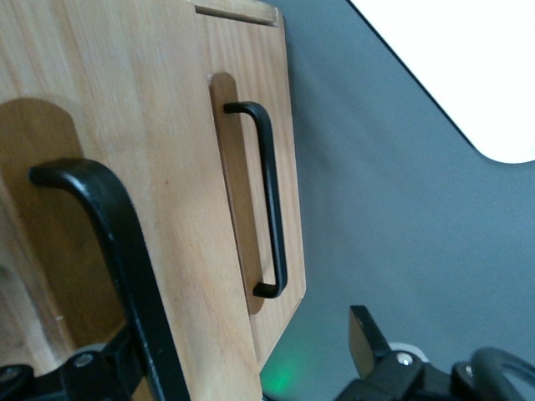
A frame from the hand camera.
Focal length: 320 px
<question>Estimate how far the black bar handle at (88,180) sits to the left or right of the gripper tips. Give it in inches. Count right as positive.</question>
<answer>-1.9</answer>
